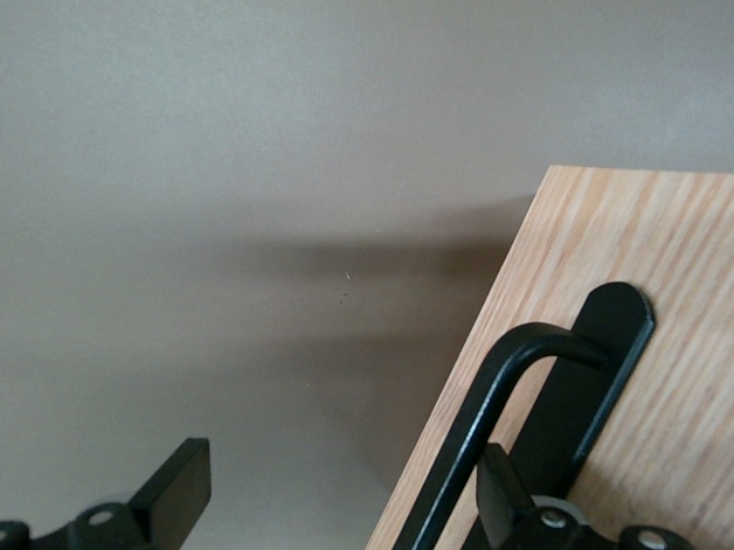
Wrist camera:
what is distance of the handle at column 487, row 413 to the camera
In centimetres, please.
About 13.4 cm from the camera.

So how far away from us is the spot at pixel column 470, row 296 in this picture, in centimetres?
40.2 cm from the camera.

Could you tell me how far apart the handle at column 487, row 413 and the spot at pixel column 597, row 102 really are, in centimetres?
I get 34.3 cm.

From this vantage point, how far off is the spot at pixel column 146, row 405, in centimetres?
Its depth is about 38.1 cm.

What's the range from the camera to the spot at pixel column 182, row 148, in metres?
The camera is 0.335 m from the spot at pixel column 182, row 148.

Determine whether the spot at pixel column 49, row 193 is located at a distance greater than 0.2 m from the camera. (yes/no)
yes

